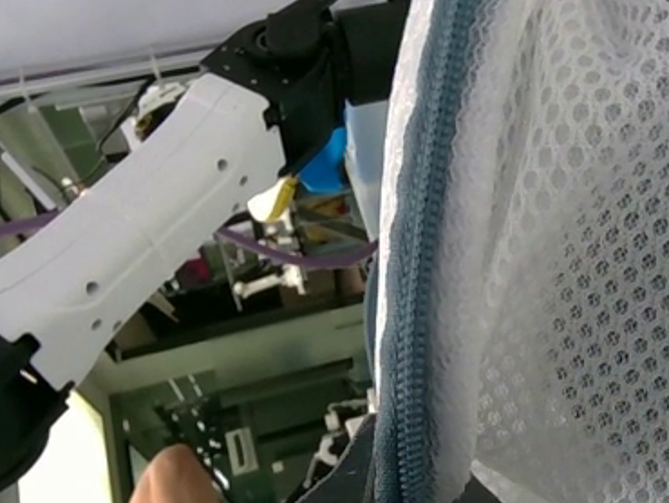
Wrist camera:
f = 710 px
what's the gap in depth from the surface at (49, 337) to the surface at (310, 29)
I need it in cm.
9.5 centimetres.

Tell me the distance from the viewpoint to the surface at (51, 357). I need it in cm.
36.3 centimetres.

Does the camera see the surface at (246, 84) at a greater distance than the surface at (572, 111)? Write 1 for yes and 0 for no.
1

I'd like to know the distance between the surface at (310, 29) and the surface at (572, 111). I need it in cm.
35.6 centimetres.

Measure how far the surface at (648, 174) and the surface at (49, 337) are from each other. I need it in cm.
31.0 centimetres.

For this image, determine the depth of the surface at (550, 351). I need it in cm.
13.3 centimetres.

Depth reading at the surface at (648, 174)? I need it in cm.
12.2 centimetres.

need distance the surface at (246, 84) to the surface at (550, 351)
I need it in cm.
34.3 centimetres.

